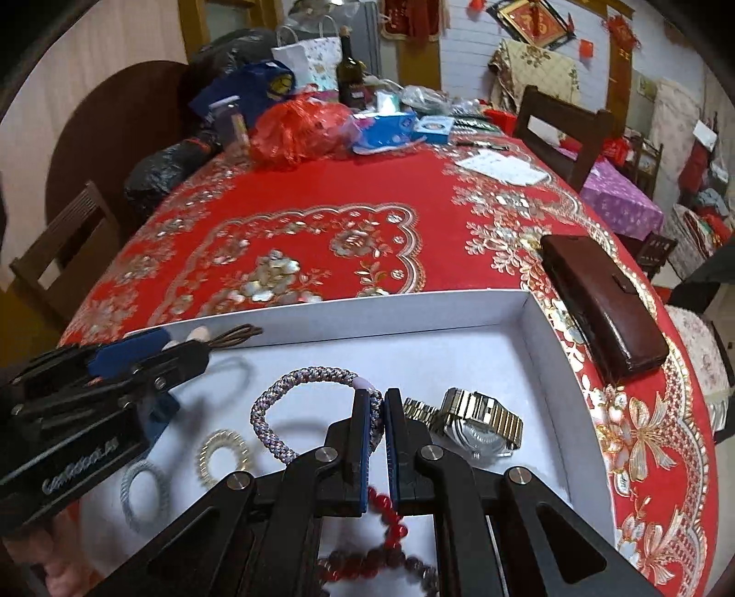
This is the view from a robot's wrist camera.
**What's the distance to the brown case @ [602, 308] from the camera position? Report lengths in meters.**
Depth: 0.176 m.

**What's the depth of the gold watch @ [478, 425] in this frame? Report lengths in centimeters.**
Its depth is about 13.2 cm.

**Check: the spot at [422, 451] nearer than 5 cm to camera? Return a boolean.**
False

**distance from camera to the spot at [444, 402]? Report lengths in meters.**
Roughly 0.145 m.

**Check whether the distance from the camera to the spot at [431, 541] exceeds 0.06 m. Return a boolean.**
True

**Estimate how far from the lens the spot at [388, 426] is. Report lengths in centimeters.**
Close to 9.7 cm.

